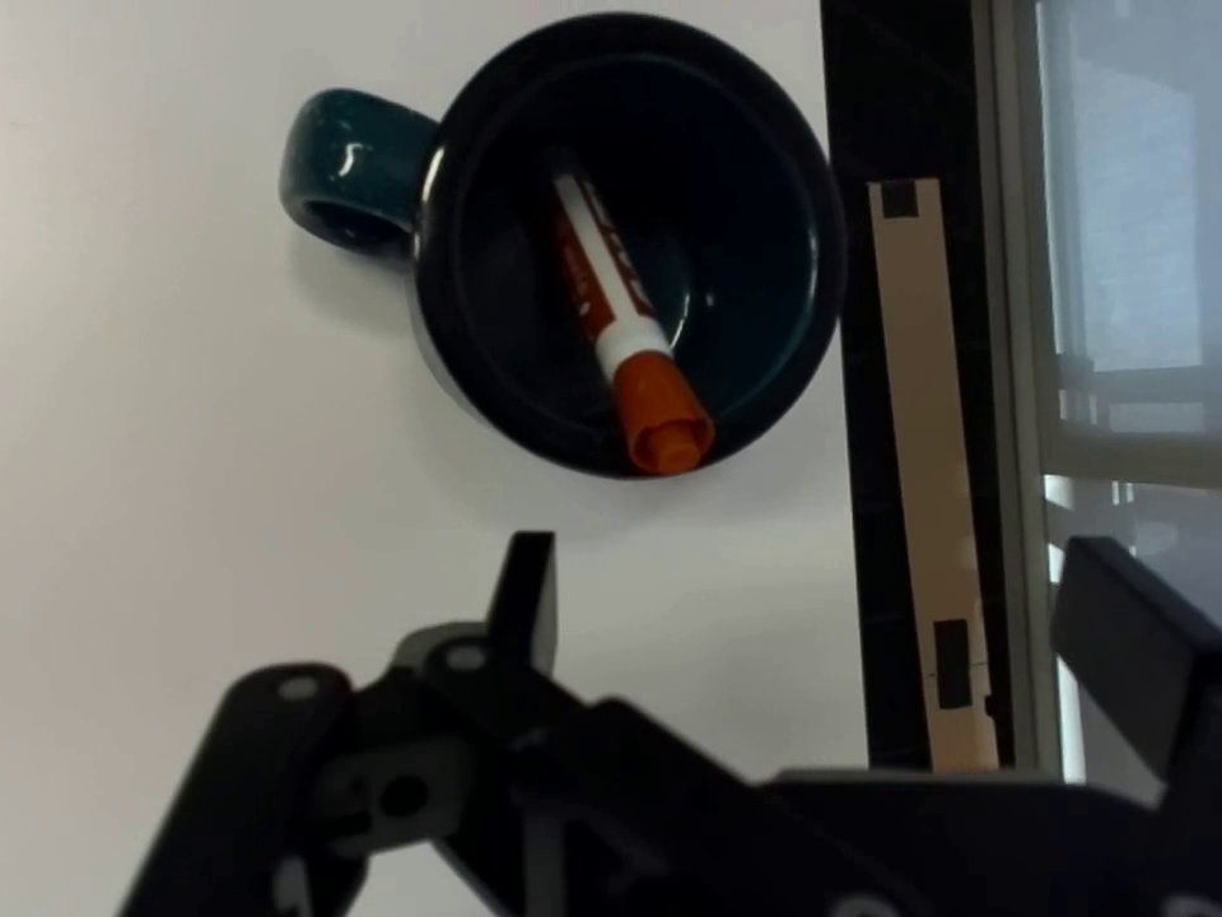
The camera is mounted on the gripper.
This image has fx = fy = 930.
> Would you say the cup is wider than 5 cm?
a) Yes
b) No
a
> Along the viewing direction, how far away is the marker?
a) 23 cm
b) 12 cm
a
